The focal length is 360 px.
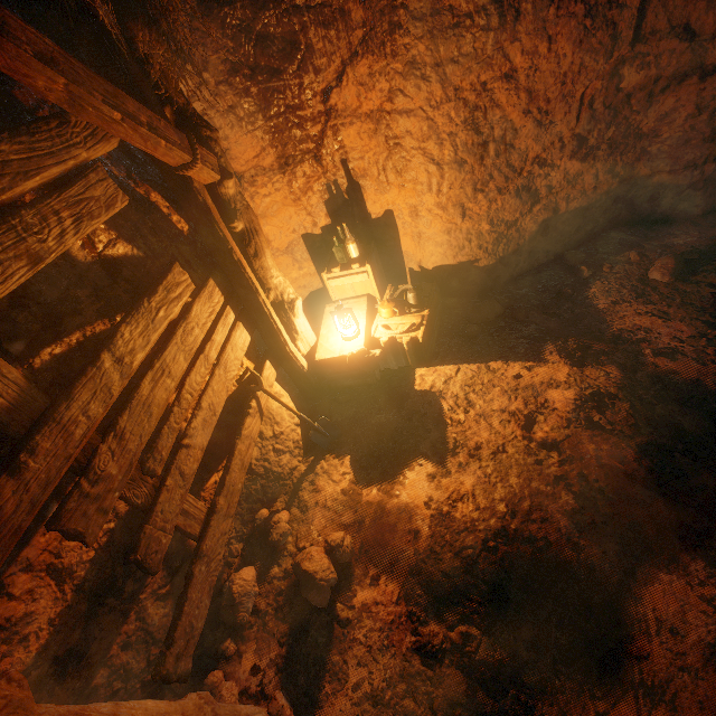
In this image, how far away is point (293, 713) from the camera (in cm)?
255

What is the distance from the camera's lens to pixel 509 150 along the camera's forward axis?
163 inches

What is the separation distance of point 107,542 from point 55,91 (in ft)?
8.94

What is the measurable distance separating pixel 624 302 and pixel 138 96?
5066 millimetres

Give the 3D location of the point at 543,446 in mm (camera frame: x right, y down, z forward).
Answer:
(1669, 802, 3227)

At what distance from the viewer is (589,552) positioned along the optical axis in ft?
8.45

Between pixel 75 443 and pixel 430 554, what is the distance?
8.38 ft

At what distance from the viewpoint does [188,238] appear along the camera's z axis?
3.14m

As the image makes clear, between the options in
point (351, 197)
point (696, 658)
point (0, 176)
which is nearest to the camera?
point (0, 176)

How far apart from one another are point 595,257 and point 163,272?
520 centimetres

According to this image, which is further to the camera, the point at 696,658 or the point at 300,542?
the point at 300,542

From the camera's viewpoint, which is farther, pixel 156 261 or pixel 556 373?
pixel 556 373

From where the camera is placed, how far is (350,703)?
99.7 inches

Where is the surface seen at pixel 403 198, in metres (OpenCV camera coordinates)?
(0.58, -2.05, 4.61)

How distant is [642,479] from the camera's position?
279 centimetres

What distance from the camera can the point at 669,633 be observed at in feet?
7.32

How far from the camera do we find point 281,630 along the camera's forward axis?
9.57ft

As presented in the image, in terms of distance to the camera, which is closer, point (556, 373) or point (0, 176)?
point (0, 176)

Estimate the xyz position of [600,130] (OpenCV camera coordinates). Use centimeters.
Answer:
(278, -261, 411)

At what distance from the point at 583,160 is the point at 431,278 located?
7.31 ft

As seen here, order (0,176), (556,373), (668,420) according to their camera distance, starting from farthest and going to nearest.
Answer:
(556,373) → (668,420) → (0,176)

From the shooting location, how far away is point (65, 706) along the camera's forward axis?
56.8 inches

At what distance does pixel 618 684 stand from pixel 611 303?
3645 mm
